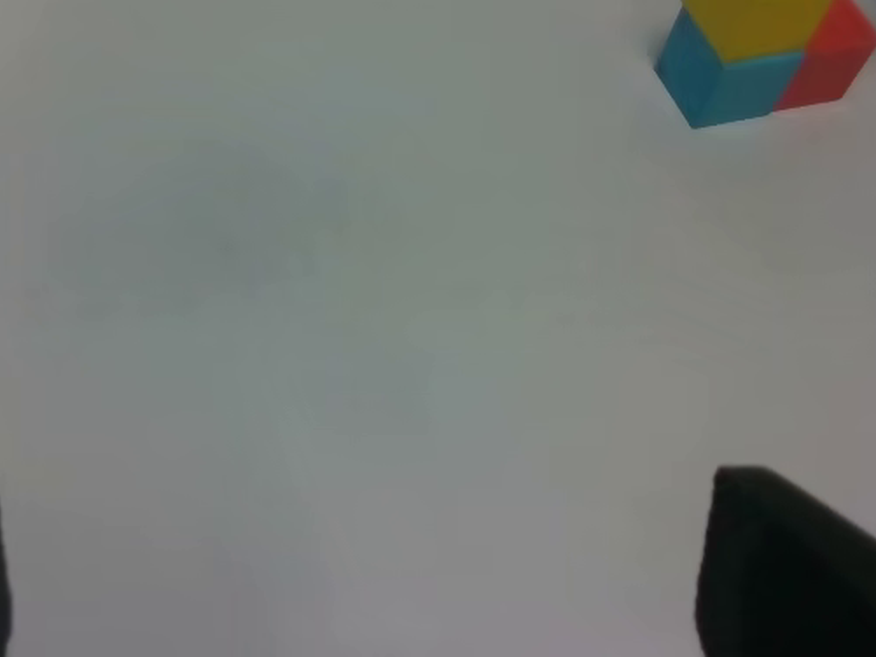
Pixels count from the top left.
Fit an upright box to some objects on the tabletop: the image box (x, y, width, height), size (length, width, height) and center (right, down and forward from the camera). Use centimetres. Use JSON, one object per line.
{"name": "blue cube", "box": [656, 9, 148, 119], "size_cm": [5.4, 2.9, 2.9], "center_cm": [12.0, -10.6, 46.7]}

